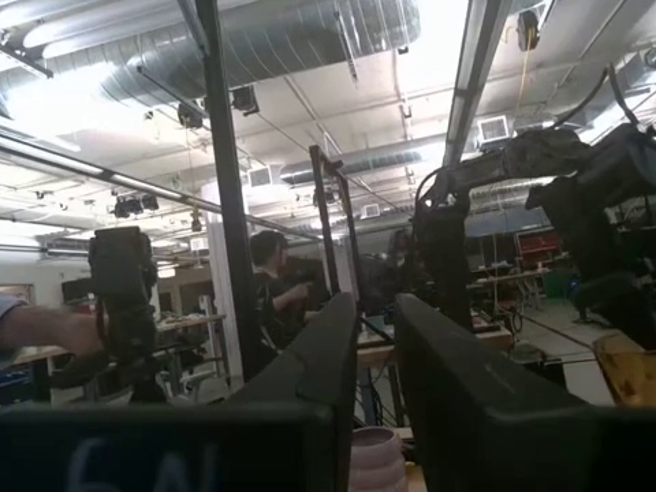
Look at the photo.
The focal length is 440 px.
For the surface at 496,230 versus the surface at 18,84, the deeper object is the surface at 496,230.
Judging by eye, the surface at 517,268 is 505 centimetres from the camera.
Of the surface at 555,51 and the surface at 122,30, the one with the larger depth is the surface at 555,51.
The actual distance between the surface at 122,30 and the surface at 376,342 is close to 205 centimetres.
From the surface at 350,38 to the surface at 555,51 it is 188 centimetres.
